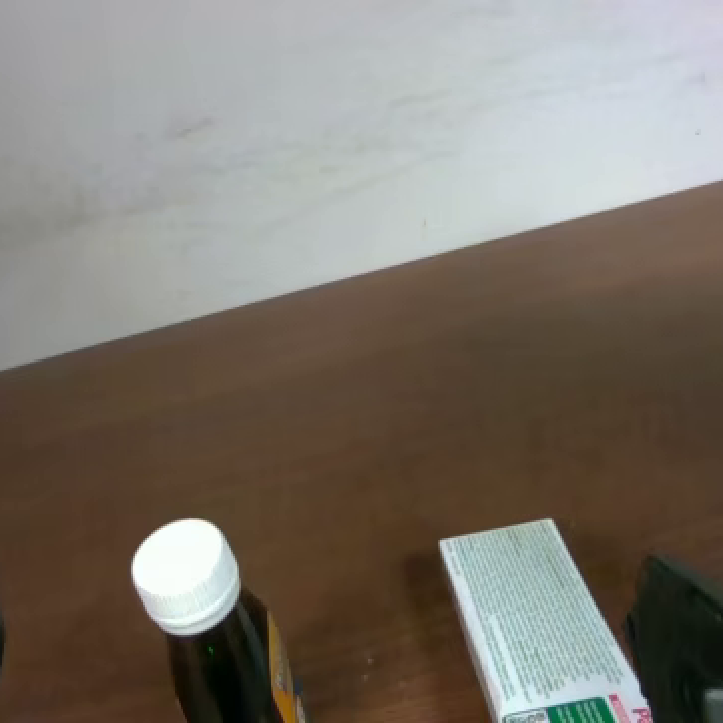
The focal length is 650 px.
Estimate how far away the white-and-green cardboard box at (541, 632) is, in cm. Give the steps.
Actual span ≈ 5.1 cm
Edges: (473, 656), (600, 612)
Apparent span = sqrt((600 - 473)^2 + (656 - 612)^2) = 134 px
Distance from the camera = focal length * actual span / apparent span = 650 * 5.1 / 134 = 24.7 cm
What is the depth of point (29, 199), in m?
0.583
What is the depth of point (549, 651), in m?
0.235
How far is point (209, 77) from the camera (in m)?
0.549
